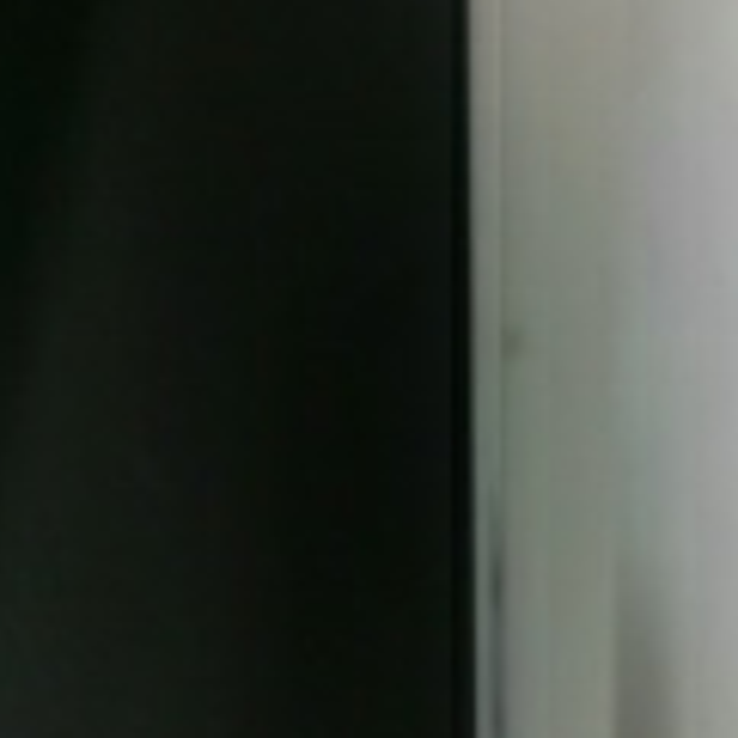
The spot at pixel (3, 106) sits 0.10 m from the camera.
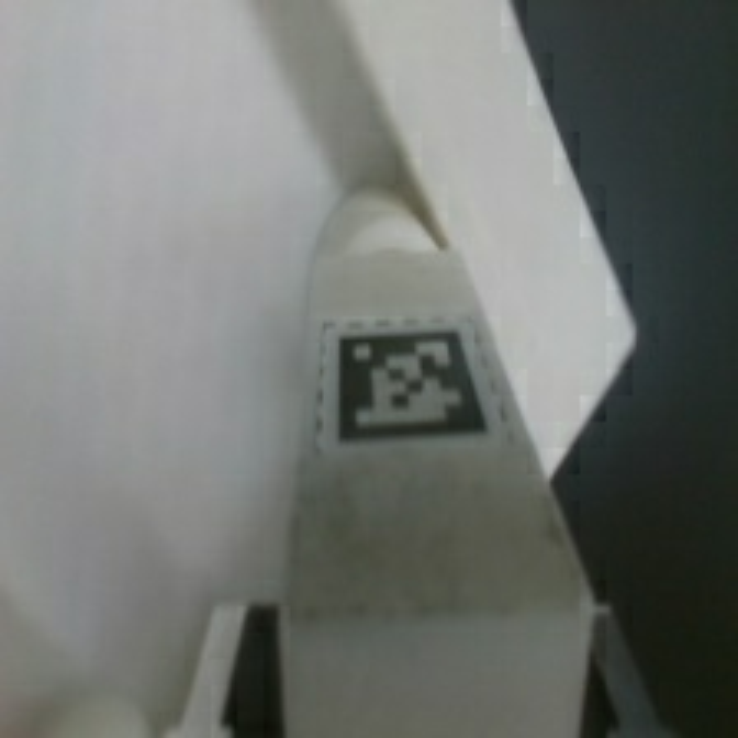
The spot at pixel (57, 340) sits 0.13 m from the camera.
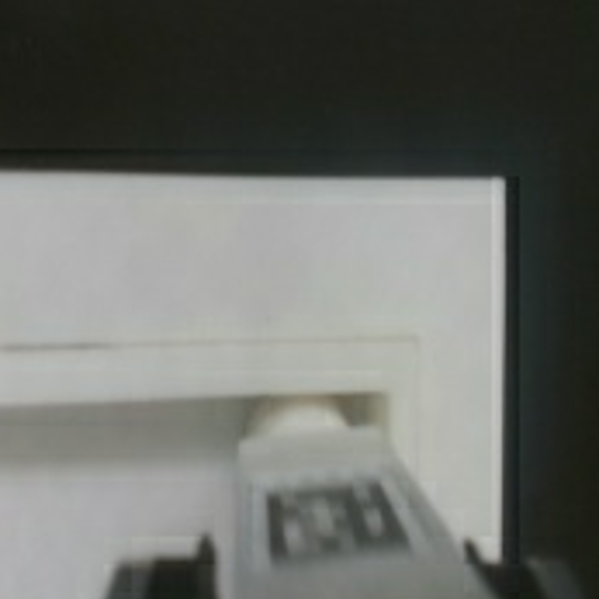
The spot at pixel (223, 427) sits 0.15 m from the camera.
